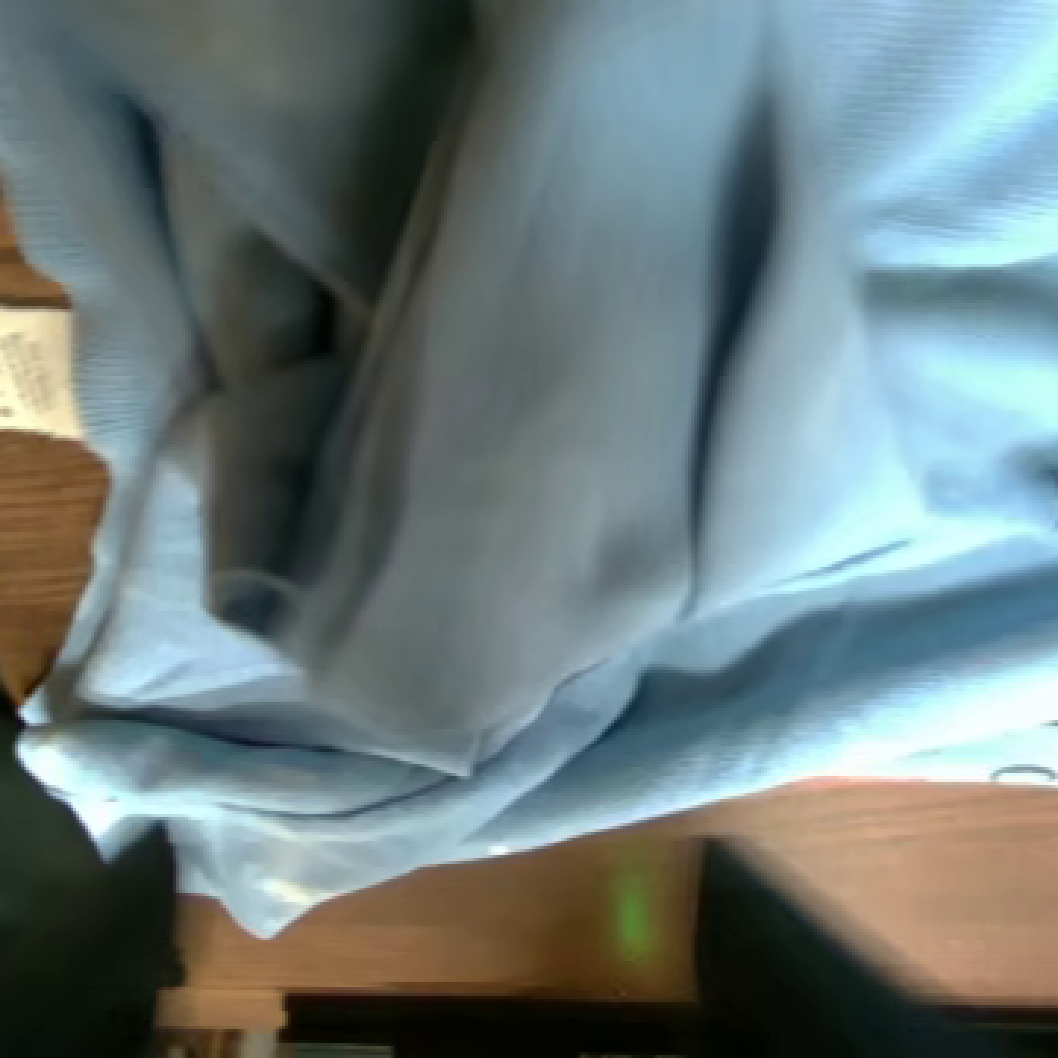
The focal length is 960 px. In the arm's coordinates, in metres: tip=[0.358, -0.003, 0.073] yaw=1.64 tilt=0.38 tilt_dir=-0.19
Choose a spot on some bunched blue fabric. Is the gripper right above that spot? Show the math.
Bunched blue fabric: at (674, 354)
Where the gripper would land: (489, 375)
Error right in the image ≈ 0.022 m
Error up in the image ≈ 0.028 m
Image right, in the arm's axes = (cos(yaw), sin(yaw)) = (cos(1.64), sin(1.64)) = (-0.069, 0.998)
Image up, in the arm's axes = (-sin(yaw), cos(yaw)) = (-0.998, -0.069)
Move = error right × image right + error up × image up = 0.022 × (-0.069, 0.998) + 0.028 × (-0.998, -0.069) = (-0.029, 0.020) m
Target = tip + move = (0.358, -0.003) + (-0.029, 0.020) = (0.329, 0.017) m
Distance to move = √((-0.029)² + 0.020²) = 0.035 m
Lined up (within 0.02 m)? 0.035 ≥ 0.02, so no
